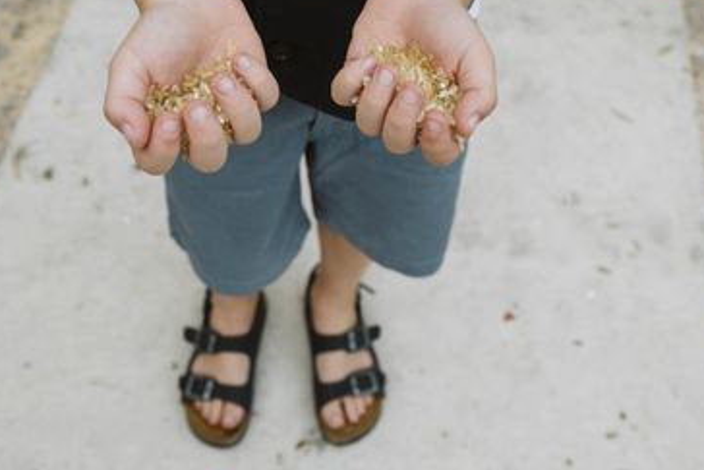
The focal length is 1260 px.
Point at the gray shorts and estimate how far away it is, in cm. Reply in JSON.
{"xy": [341, 186], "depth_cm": 111.7}
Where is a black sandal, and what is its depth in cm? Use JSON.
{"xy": [349, 381], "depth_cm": 124.8}
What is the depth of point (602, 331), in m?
1.315
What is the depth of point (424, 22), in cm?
88.5
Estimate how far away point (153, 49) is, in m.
0.856
